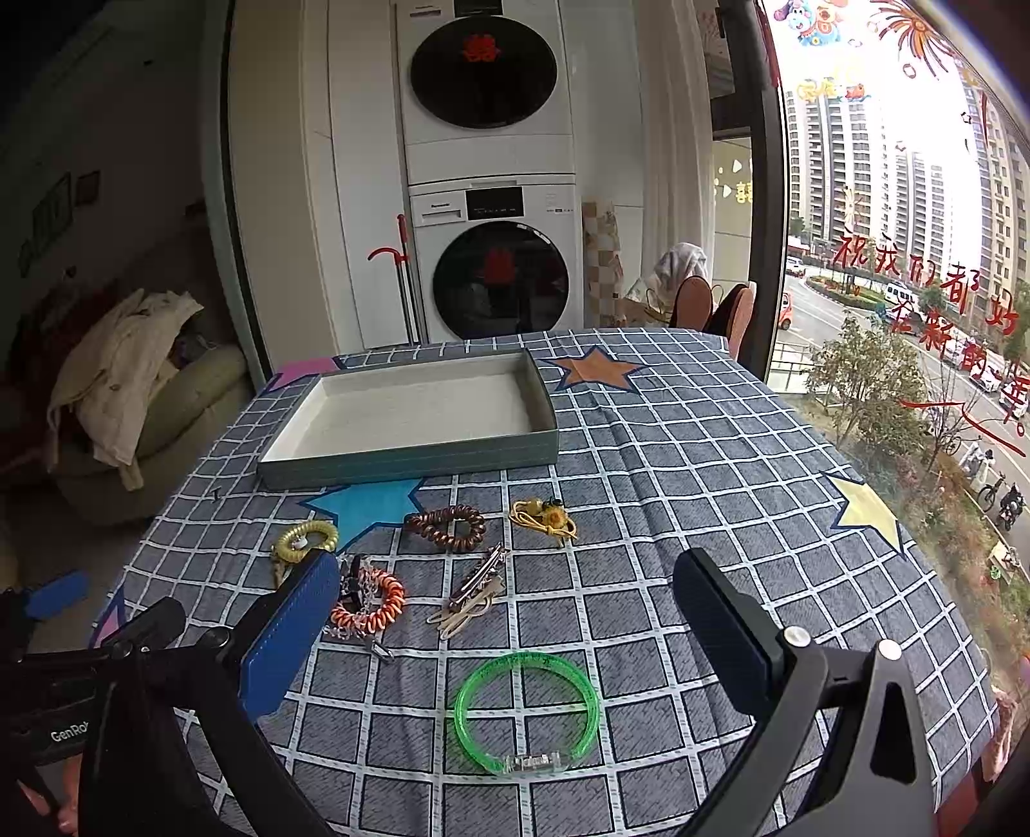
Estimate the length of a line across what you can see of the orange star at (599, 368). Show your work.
True span ≈ 10.9 cm
Edge pixels: (562, 368), (640, 369)
Apparent span = sqrt((640 - 562)^2 + (369 - 368)^2) = 78 px
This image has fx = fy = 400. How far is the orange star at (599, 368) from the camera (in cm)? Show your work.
Depth = focal length * true span / apparent span = 400 * 10.9 / 78 = 55.9 cm
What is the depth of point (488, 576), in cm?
25.9
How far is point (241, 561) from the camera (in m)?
0.27
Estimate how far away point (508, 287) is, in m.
1.38
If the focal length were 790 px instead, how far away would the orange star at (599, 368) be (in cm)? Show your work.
Depth = focal length * true span / apparent span = 790 * 10.9 / 78 = 110.4 cm
